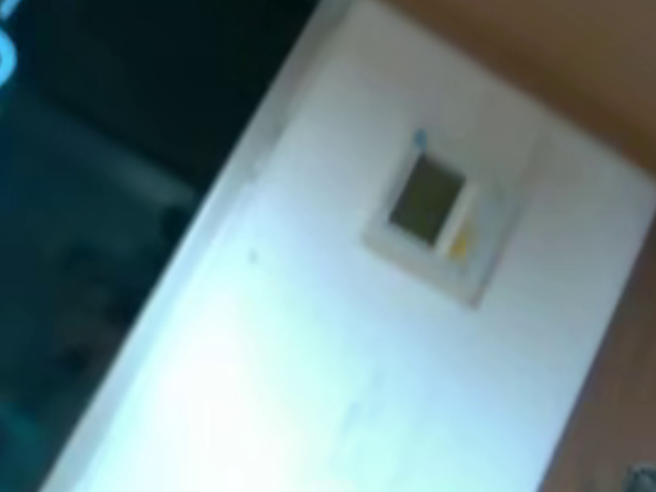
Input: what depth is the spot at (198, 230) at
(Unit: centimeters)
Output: around 70.4 cm
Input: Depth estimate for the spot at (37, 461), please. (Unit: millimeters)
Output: around 668 mm
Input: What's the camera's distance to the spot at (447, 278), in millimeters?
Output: around 760 mm
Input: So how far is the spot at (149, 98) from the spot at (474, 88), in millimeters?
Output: around 317 mm
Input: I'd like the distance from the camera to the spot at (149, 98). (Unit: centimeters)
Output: around 73.6 cm
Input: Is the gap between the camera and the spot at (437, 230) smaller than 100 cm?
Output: yes
